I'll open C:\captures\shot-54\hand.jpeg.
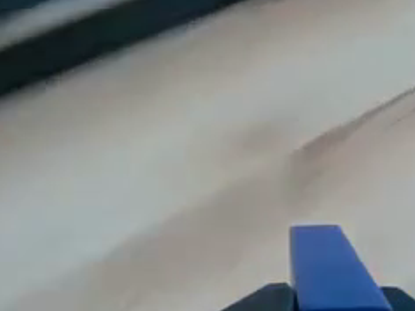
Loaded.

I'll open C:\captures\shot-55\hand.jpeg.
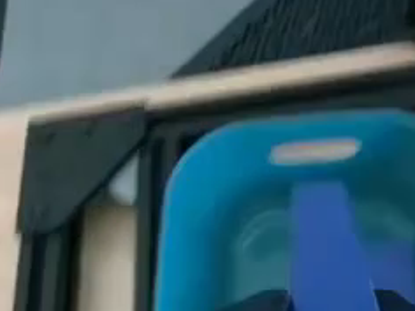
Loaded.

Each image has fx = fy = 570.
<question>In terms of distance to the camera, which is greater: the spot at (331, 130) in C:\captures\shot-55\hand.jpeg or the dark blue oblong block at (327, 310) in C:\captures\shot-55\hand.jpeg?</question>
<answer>I think the spot at (331, 130) in C:\captures\shot-55\hand.jpeg.</answer>
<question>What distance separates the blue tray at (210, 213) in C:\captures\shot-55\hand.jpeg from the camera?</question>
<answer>I'd say 23 centimeters.</answer>
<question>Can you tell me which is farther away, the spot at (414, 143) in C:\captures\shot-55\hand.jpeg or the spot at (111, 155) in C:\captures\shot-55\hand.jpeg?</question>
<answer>The spot at (111, 155) in C:\captures\shot-55\hand.jpeg is further.</answer>
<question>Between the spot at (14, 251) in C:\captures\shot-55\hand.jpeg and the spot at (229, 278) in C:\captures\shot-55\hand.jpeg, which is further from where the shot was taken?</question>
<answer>The spot at (14, 251) in C:\captures\shot-55\hand.jpeg, it's more distant.</answer>
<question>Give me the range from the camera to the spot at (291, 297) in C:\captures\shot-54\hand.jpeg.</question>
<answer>Maybe 9 centimeters.</answer>
